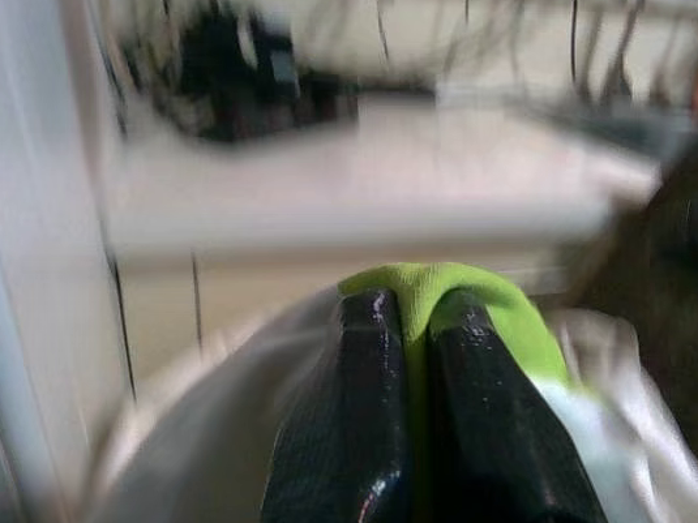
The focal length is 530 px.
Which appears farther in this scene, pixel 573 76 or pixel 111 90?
pixel 573 76

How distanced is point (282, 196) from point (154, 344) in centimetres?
17.6

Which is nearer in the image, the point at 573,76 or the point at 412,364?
the point at 412,364

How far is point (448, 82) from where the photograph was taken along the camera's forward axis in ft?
2.89

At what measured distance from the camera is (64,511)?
0.23 metres

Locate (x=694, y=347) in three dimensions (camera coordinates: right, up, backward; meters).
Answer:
(0.297, -0.074, -0.441)

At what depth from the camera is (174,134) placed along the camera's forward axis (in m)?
0.56

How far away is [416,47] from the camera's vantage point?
87.7cm

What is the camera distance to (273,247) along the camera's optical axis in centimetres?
45.8

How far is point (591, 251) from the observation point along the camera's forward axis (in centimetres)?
54.9

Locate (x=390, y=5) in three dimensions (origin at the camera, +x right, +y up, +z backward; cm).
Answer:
(6.6, 40.5, -83.4)

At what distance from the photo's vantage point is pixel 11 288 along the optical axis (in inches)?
7.23

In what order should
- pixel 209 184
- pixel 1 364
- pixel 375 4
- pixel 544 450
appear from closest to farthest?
pixel 544 450
pixel 1 364
pixel 209 184
pixel 375 4

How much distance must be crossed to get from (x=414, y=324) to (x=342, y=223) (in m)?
0.38

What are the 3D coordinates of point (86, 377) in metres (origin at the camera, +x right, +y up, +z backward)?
(-0.148, -0.066, -0.299)

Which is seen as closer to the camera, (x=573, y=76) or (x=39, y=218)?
(x=39, y=218)

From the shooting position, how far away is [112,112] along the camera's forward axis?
48.2 cm

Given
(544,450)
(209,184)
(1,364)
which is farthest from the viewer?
(209,184)

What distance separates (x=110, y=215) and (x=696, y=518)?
0.43m

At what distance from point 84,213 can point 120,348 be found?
144 mm

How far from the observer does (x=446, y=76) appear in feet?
3.01

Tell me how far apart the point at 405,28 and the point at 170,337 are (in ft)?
2.10
